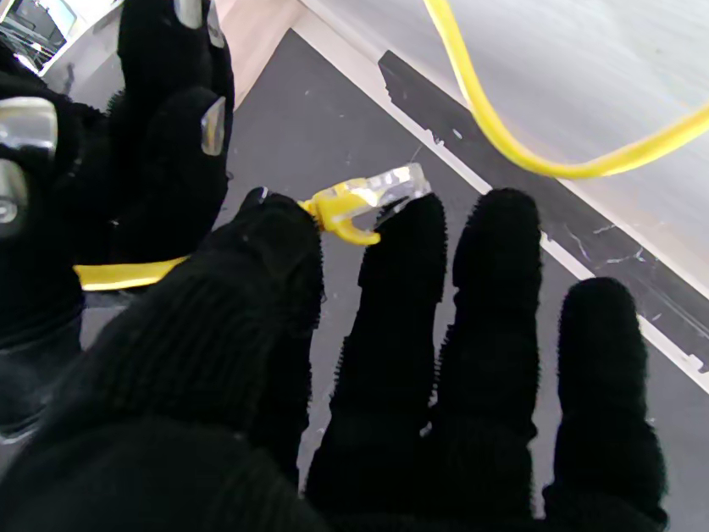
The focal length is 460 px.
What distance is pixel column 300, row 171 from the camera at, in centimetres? approx. 62.9 cm
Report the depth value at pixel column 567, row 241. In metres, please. approx. 0.473 m
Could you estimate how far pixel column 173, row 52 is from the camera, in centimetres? approx. 10.8 cm
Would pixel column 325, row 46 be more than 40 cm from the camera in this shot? yes
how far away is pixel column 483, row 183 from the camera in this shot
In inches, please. approx. 20.4 in
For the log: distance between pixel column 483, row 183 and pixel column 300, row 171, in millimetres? approx. 246 mm
